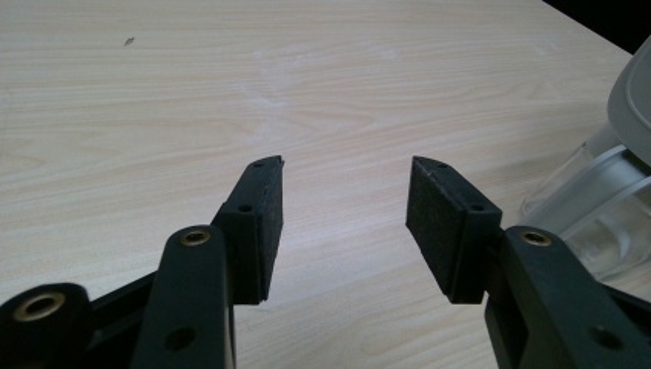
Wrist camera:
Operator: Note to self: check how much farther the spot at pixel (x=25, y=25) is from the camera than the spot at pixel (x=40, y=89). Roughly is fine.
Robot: about 5 cm
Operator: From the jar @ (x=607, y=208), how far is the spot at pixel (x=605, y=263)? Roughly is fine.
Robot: about 5 cm
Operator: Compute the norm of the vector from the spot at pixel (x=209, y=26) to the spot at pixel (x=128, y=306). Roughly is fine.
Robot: about 35 cm
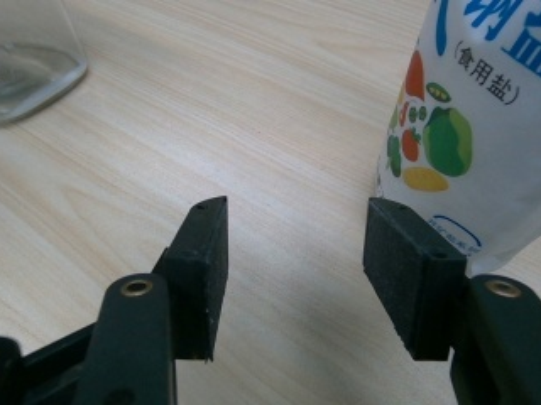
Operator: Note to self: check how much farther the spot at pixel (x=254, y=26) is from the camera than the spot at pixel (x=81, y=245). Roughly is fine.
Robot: about 10 cm
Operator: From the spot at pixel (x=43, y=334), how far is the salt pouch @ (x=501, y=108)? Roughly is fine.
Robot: about 16 cm
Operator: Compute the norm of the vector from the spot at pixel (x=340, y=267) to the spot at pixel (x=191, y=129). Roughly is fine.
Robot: about 11 cm
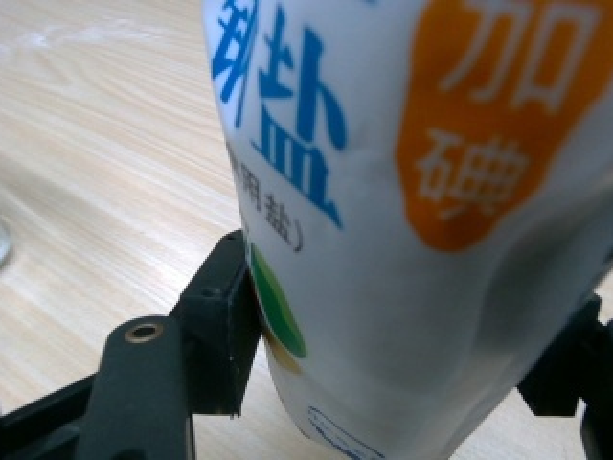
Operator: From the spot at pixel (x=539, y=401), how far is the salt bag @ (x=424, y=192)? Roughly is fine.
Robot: about 6 cm
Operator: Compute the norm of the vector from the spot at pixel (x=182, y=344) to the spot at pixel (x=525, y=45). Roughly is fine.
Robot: about 6 cm
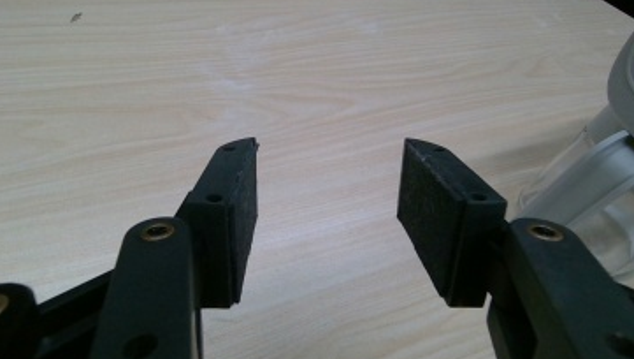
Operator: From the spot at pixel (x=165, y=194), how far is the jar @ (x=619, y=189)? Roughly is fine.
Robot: about 22 cm
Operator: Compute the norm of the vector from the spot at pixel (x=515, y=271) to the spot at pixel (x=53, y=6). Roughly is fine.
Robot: about 38 cm
